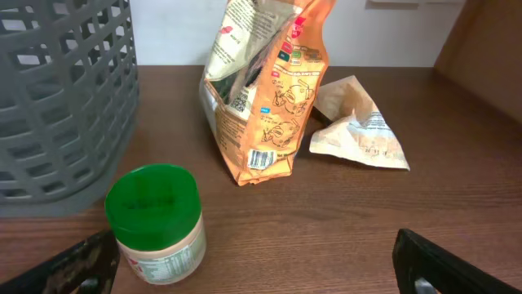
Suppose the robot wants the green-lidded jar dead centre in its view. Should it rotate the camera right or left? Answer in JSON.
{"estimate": "left"}

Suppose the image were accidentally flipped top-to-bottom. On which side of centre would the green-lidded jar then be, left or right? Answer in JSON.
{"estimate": "left"}

